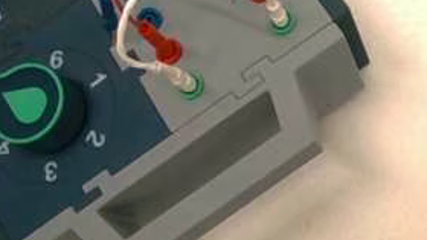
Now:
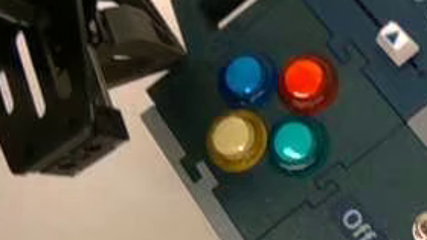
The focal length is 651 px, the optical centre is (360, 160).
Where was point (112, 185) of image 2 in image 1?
hidden
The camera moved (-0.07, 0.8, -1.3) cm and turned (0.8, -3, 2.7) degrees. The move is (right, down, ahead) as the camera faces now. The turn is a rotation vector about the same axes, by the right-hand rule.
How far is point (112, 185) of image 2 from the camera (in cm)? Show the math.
Match in image 1: hidden, so can't triangulate
Depth by eye ≈ 44.6 cm
